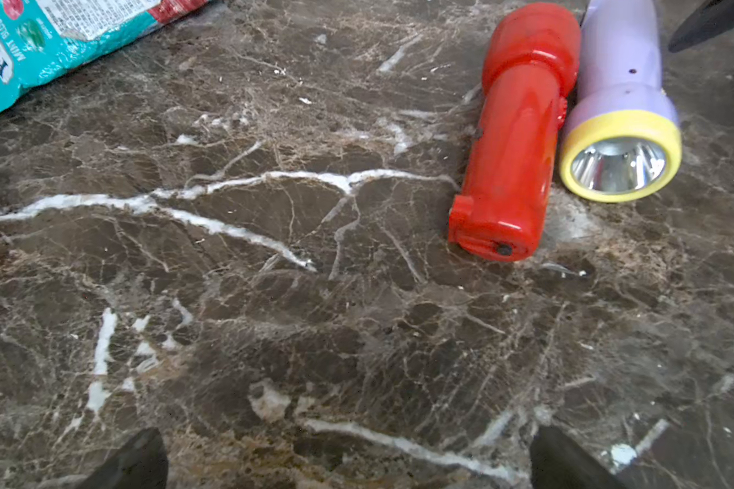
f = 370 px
how far ahead of the gripper tips is the red flashlight seen at [516, 135] along its axis
10.3 cm.
Which way should the end effector shift to line up with the red flashlight seen at [516, 135], left or right?
Right.
Straight-line distance, gripper fingertips to the lilac flashlight seen at [620, 99]?
17.3 cm.
What vertical jog, in the gripper frame, puts the fingertips in line with the red flashlight seen at [516, 135]?
5.3 cm up.
